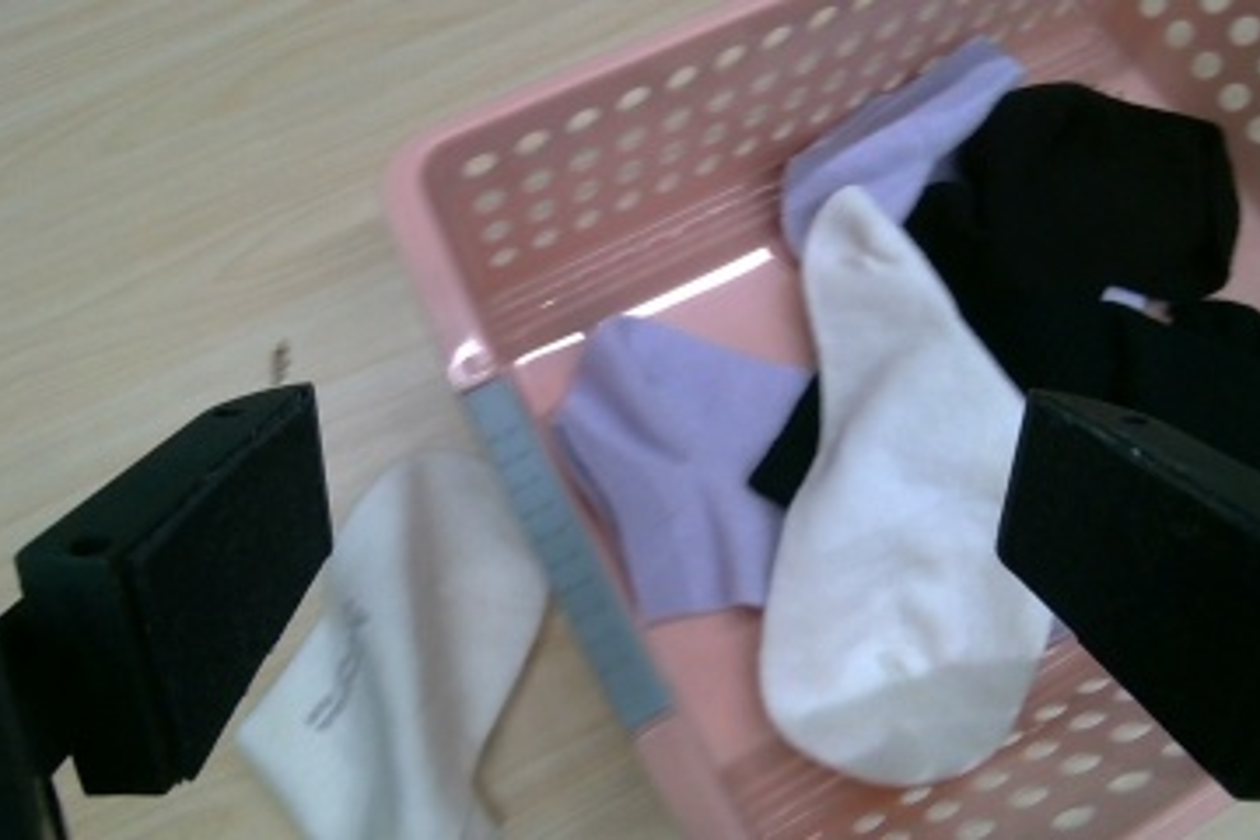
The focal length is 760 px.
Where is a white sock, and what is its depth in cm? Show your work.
Location: (904, 635)
Endpoints: (889, 783), (942, 289)
Apparent span = sqrt((942 - 889)^2 + (783 - 289)^2) = 497 px
Physical span ≈ 13.9 cm
Depth = focal length * physical span / apparent span = 760 * 13.9 / 497 = 21.3 cm
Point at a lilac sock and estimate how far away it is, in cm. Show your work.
Location: (677, 404)
Endpoints: (642, 612), (692, 337)
Apparent span = sqrt((692 - 642)^2 + (612 - 337)^2) = 280 px
Physical span ≈ 9.1 cm
Depth = focal length * physical span / apparent span = 760 * 9.1 / 280 = 24.7 cm
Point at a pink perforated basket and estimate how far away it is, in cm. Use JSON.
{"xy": [582, 201], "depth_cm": 23.5}
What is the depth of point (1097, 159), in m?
0.265
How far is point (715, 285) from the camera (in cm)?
26.3
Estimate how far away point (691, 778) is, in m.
0.147
